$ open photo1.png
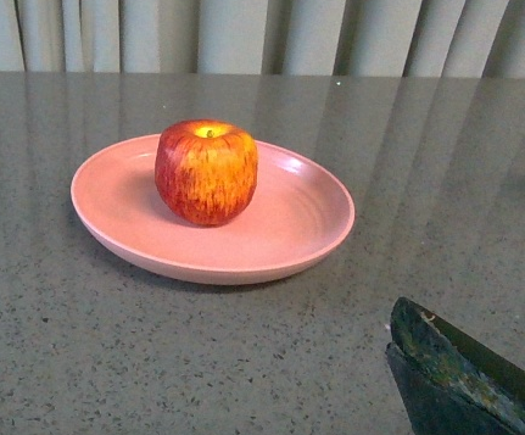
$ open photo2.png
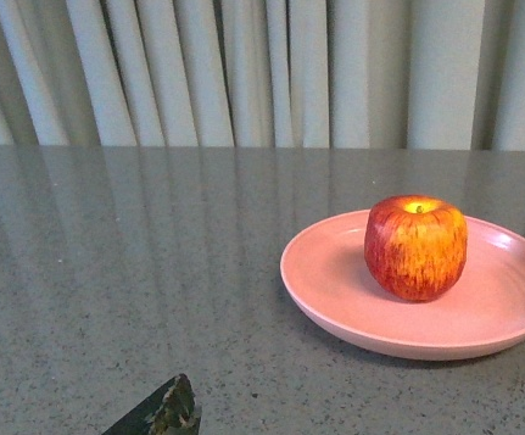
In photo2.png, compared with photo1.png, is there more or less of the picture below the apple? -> Less
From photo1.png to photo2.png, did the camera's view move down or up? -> Up
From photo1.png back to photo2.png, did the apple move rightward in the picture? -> Yes
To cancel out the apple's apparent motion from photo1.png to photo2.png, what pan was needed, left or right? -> Right
